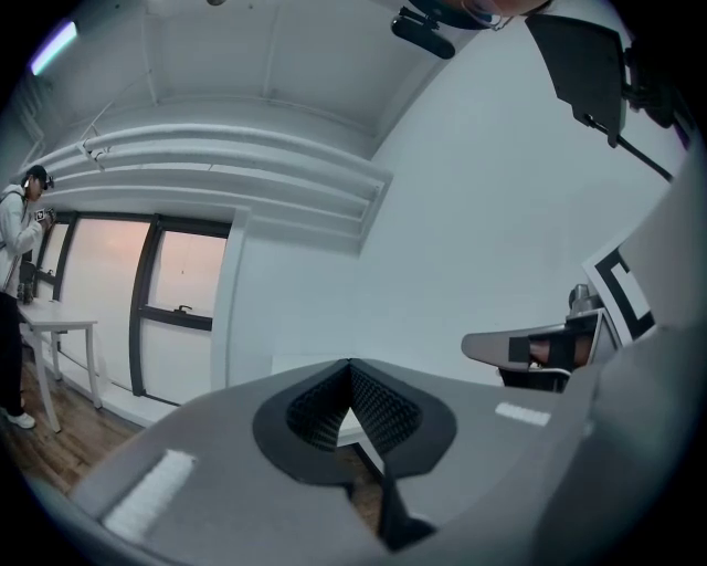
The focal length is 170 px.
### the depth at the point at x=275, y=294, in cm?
Approximately 110.9 cm

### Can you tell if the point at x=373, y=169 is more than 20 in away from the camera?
Yes

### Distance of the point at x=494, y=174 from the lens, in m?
Approximately 0.454 m

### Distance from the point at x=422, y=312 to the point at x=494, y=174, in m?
Approximately 0.651 m

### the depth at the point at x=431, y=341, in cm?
Approximately 65.3 cm

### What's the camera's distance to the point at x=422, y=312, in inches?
Approximately 28.6 in

